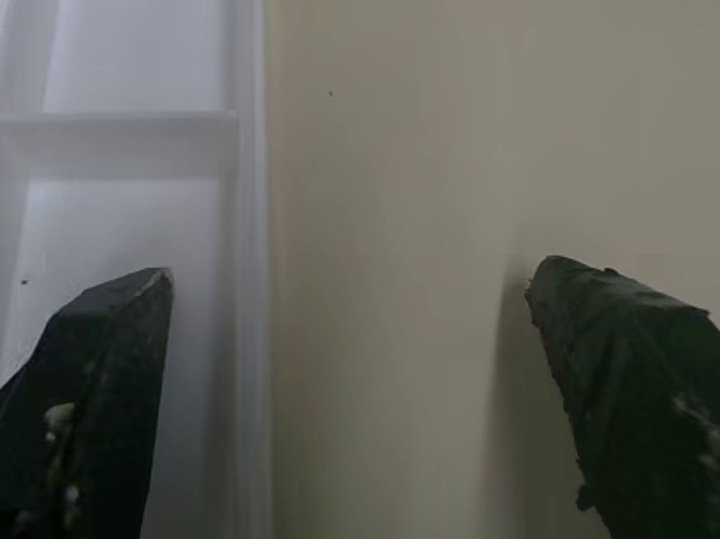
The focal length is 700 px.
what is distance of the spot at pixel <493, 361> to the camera 10.9 centimeters
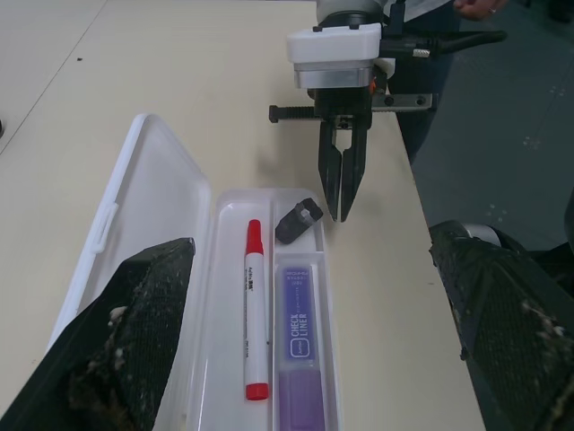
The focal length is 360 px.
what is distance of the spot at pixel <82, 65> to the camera 44.1 centimeters
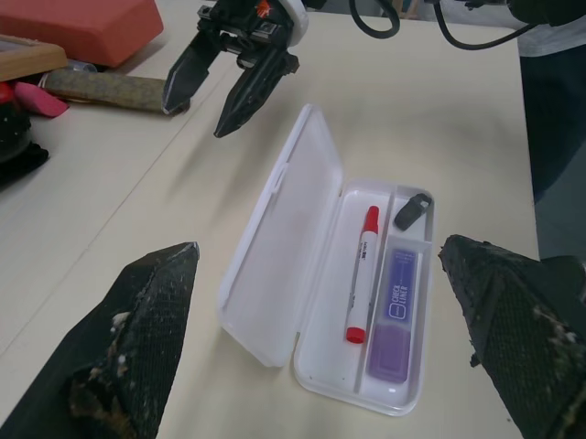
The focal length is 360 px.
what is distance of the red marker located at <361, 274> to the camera 29.4 centimeters
